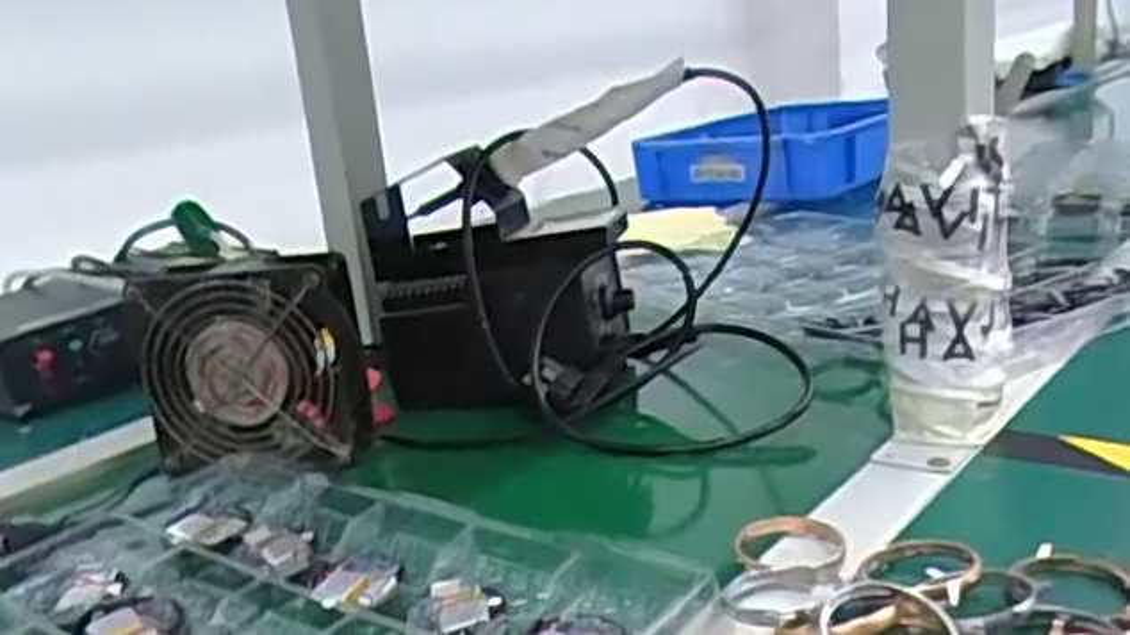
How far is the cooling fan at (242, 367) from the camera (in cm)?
62.5
